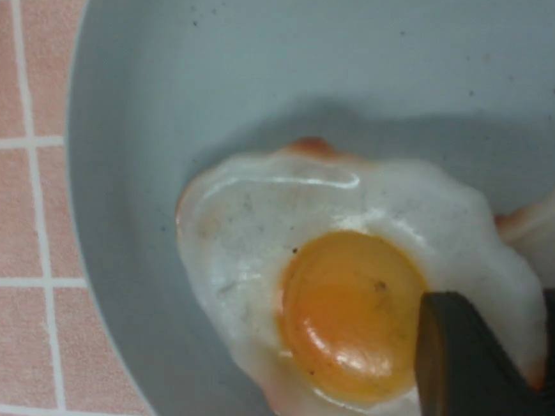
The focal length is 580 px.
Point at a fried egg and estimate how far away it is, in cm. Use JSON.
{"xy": [325, 233], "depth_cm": 13.4}
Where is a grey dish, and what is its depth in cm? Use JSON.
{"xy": [476, 64], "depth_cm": 13.0}
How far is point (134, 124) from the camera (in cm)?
14.6
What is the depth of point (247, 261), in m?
0.140
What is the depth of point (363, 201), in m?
0.130
